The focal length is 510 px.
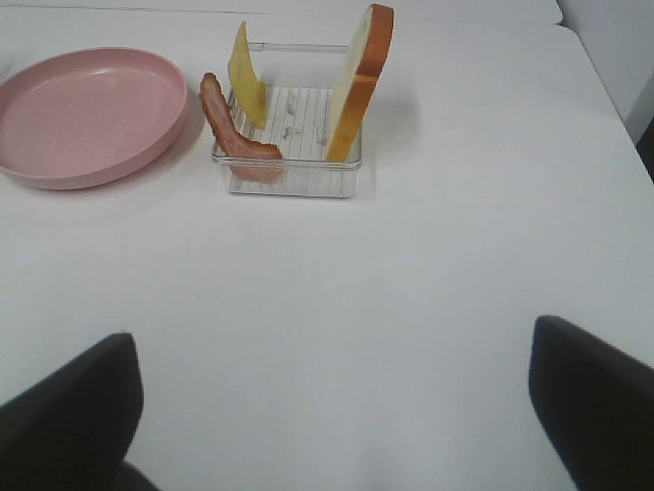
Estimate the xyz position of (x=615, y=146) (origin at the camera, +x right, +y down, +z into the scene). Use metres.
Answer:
(0.296, -0.082, 0.528)

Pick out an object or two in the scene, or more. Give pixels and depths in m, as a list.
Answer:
- cheese (245,77): 0.531 m

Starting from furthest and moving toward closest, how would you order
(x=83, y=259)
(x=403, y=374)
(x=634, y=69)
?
(x=634, y=69) → (x=83, y=259) → (x=403, y=374)

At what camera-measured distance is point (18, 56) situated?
0.63m

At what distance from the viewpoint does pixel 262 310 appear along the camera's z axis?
1.317 feet

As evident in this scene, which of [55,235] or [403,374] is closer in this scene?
[403,374]

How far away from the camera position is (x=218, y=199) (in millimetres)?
478

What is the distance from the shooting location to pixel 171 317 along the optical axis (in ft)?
1.30

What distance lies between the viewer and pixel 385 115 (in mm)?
560

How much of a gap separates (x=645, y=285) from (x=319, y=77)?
1.251 feet

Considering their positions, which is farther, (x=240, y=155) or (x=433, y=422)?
(x=240, y=155)

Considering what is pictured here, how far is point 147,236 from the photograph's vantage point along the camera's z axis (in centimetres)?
44.9

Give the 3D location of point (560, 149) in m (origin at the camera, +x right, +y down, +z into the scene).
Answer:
(0.238, -0.079, 0.525)

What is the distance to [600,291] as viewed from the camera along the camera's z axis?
416 mm

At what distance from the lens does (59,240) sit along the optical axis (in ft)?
1.46

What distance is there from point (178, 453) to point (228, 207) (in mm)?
216

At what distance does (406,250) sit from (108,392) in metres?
0.36

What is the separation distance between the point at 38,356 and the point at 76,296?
53mm
